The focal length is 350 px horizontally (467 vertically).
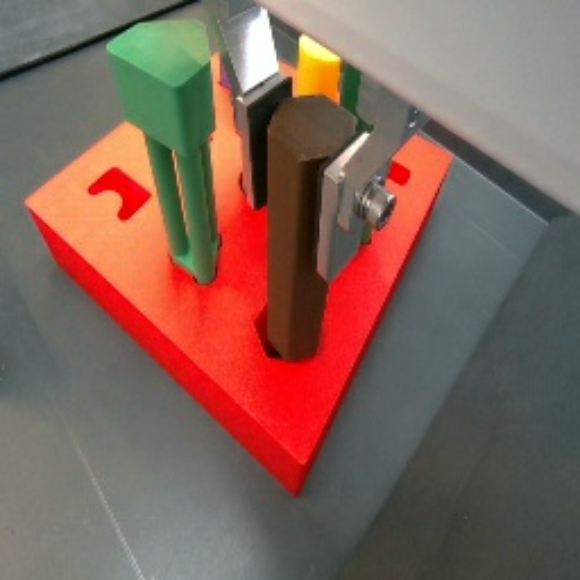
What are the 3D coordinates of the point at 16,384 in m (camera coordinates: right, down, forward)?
(-0.178, 0.047, 0.234)

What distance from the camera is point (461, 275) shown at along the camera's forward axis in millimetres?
296

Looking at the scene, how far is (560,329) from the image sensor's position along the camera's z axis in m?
0.224

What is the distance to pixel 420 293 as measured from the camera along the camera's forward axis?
285 mm

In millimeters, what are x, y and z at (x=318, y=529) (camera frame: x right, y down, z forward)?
(20, 104, 203)

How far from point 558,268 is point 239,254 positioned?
0.244 meters

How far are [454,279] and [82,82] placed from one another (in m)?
0.420

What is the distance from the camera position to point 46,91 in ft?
1.267

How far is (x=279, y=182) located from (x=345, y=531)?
0.156 m

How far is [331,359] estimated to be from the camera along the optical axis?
0.650 feet

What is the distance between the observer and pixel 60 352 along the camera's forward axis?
0.245 m

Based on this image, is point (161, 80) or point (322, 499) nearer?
point (161, 80)

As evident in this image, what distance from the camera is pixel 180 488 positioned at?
20.9cm

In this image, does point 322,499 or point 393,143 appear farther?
point 322,499

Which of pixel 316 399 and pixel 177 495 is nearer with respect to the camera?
pixel 316 399

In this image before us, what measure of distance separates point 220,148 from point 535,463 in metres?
0.250

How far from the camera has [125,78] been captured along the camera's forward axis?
0.483 feet

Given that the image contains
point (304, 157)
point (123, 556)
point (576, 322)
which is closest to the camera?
point (304, 157)

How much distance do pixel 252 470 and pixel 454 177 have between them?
0.949ft

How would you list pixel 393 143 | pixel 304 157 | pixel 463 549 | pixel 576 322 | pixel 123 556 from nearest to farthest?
pixel 393 143 → pixel 304 157 → pixel 463 549 → pixel 123 556 → pixel 576 322

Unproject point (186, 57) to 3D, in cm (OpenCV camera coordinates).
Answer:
(-3.9, -7.1, 14.2)

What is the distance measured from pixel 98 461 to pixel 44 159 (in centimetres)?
24.0

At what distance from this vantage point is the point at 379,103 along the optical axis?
0.100m
